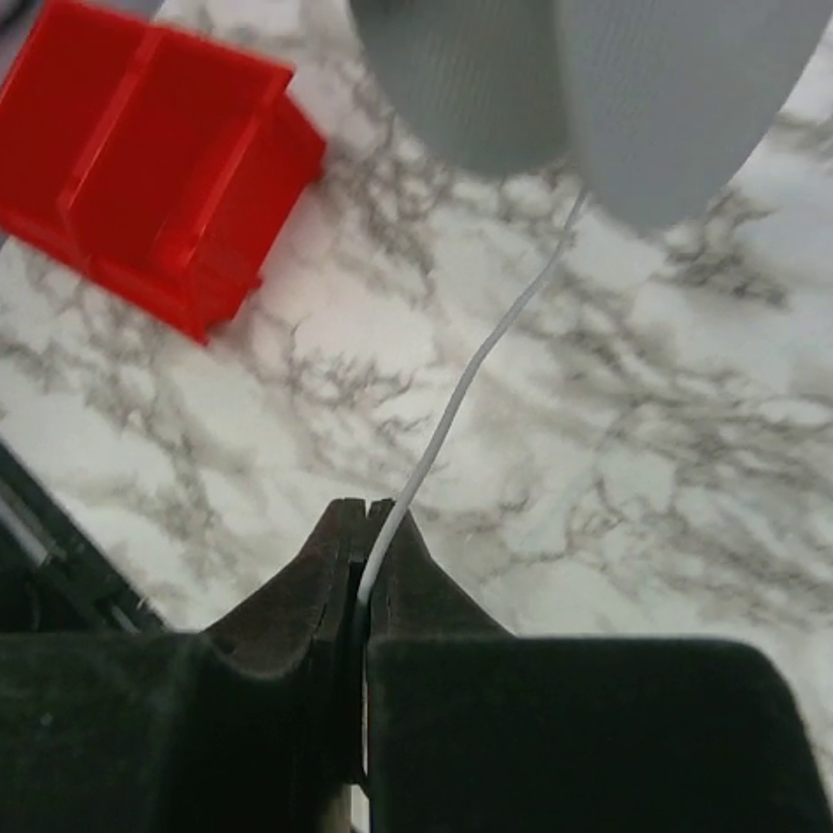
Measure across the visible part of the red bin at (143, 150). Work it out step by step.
Real span ≈ 18.1 cm
Edge pixels: (81, 271), (209, 41)
Apparent span = √((209 − 81)² + (271 − 41)²) = 263 px
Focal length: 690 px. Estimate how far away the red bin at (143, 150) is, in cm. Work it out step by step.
Distance = focal length × real span / apparent span = 690 × 18.1 / 263 = 47.5 cm
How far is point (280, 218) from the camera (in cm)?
48.5
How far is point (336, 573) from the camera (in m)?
0.10
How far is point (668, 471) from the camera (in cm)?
37.2
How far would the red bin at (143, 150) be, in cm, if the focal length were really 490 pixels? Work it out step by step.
Distance = focal length × real span / apparent span = 490 × 18.1 / 263 = 33.7 cm
